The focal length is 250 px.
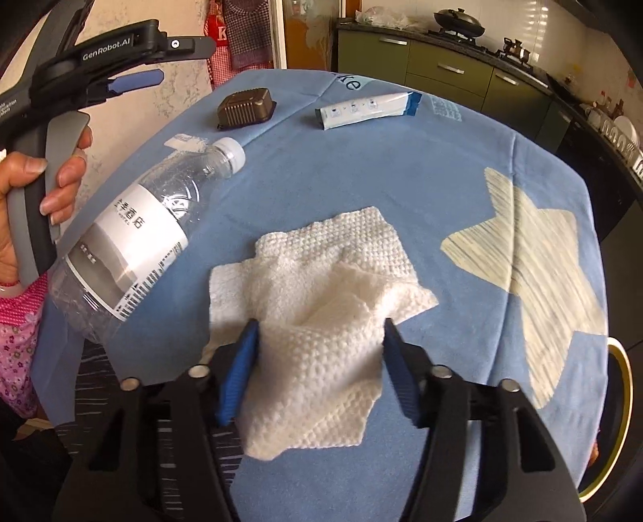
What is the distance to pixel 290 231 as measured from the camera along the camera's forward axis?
0.16 meters

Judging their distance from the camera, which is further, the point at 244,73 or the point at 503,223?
the point at 244,73

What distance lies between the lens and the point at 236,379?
76 mm

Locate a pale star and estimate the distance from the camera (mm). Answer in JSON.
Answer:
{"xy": [530, 245], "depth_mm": 155}

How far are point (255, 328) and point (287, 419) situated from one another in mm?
43

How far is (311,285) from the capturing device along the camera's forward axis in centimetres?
13.4

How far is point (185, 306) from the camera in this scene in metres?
0.14

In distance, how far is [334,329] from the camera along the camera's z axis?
3.80 inches

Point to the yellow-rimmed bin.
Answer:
(623, 405)

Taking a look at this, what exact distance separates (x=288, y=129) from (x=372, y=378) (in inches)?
9.79

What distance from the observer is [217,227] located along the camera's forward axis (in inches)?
6.60

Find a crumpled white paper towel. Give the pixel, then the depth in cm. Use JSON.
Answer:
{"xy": [321, 289], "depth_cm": 13.1}

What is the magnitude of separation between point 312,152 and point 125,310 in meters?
0.20

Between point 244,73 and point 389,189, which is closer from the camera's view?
point 389,189

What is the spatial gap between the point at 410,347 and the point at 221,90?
0.45 metres

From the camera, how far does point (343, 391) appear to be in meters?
0.09

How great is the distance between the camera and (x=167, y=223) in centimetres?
12.3

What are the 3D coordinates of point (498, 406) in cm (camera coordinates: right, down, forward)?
(5.5, 4.4, 5.1)

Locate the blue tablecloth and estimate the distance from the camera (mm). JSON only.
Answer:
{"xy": [402, 168], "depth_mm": 199}

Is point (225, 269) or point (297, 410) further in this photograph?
point (225, 269)

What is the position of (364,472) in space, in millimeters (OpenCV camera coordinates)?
(22, 102, 87)
